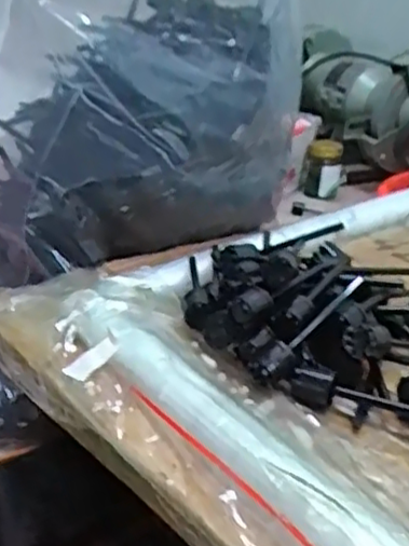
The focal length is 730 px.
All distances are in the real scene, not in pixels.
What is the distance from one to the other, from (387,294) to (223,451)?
0.141 m

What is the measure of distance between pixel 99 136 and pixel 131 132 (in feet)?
0.059

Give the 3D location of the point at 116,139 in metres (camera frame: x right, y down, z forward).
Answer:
(-0.051, -0.075, 0.426)

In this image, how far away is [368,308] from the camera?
341 mm

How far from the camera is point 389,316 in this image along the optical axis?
349mm

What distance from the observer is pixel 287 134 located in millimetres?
494

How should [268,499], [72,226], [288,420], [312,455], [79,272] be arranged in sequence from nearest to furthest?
[268,499] < [312,455] < [288,420] < [79,272] < [72,226]

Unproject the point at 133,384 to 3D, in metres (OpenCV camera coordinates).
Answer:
(-0.029, 0.046, 0.295)

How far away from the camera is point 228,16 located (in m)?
0.530

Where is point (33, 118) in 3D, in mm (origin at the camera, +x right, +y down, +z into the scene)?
(-108, -97, 469)

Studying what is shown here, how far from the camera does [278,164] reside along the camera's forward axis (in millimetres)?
492

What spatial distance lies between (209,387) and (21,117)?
269mm

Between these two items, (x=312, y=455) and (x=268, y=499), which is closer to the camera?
(x=268, y=499)

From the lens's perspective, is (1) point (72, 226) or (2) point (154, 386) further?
(1) point (72, 226)

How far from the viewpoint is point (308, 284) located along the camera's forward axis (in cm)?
34.1

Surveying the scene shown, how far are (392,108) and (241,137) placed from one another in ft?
1.954

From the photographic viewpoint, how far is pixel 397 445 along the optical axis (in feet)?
0.934

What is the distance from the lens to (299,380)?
30.0 centimetres

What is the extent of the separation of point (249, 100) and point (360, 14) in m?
1.161

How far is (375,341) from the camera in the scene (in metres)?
0.308

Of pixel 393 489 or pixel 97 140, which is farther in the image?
pixel 97 140

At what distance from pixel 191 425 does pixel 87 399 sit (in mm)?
52

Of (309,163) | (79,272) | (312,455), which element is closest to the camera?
(312,455)
